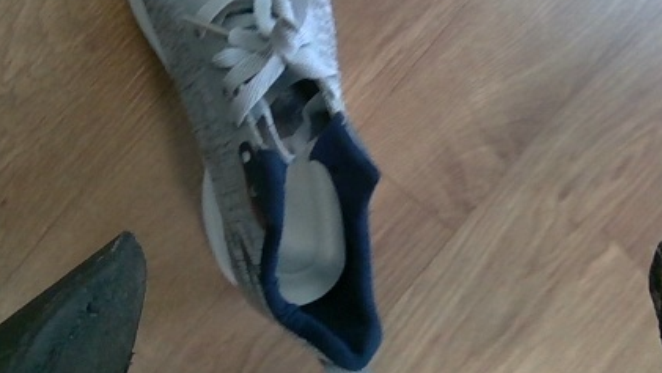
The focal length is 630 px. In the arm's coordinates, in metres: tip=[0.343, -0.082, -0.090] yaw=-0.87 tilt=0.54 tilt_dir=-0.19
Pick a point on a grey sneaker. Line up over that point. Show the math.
Grey sneaker: at (246, 38)
Where the gripper would land: (142, 72)
Gap right in the picture ≈ 0.027 m
Gap up in the picture ≈ 0.024 m
Picture right, in the arm's axes = (cos(yaw), sin(yaw)) = (cos(-0.87), sin(-0.87)) = (0.645, -0.764)
Picture up, in the arm's axes = (-sin(yaw), cos(yaw)) = (0.764, 0.645)
Move = gap right · picture right + gap up · picture up = 0.027 · (0.645, -0.764) + 0.024 · (0.764, 0.645) = (0.036, -0.005) m
New position = tip + move = (0.343, -0.082) + (0.036, -0.005) = (0.379, -0.087) m
Distance to move = √(0.036² + (-0.005)²) = 0.036 m
Lined up to begin with (within 0.02 m)? 0.036 ≥ 0.02, so no
